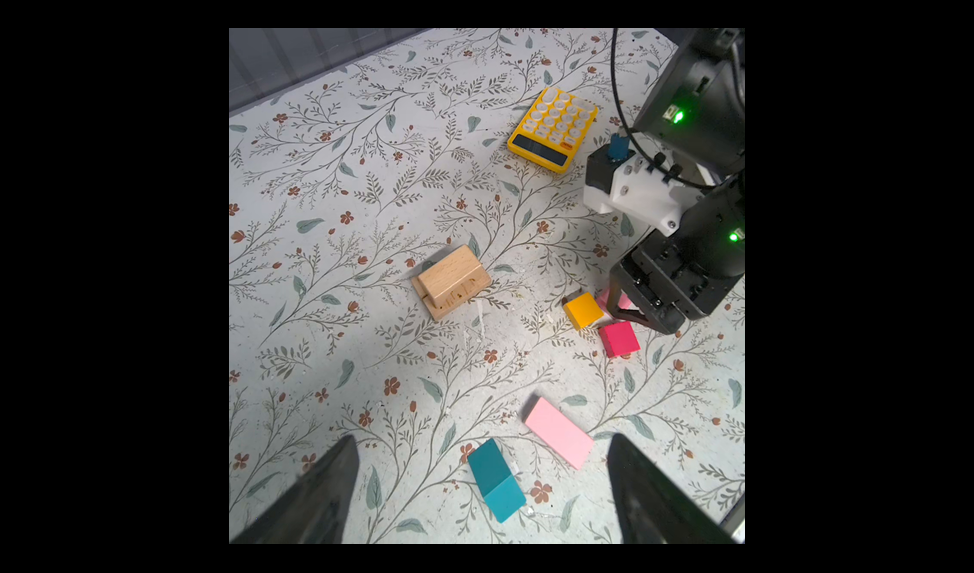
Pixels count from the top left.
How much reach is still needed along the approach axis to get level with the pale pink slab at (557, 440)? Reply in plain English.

Measured along the approach axis, the fingertips are short of the pale pink slab at (557, 440) by 4.6 inches.

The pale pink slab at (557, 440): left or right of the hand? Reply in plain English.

For alignment with the pale pink slab at (557, 440), the direction of travel is right.

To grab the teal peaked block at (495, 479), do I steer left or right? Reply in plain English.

Relative to my fingers, the teal peaked block at (495, 479) is on my right.

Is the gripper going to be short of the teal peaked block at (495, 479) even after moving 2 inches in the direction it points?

Yes

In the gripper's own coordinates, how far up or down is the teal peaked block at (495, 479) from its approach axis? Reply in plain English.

Seen from the wrist camera, the teal peaked block at (495, 479) sits off the gripper axis vertically, at 6.3 inches down.

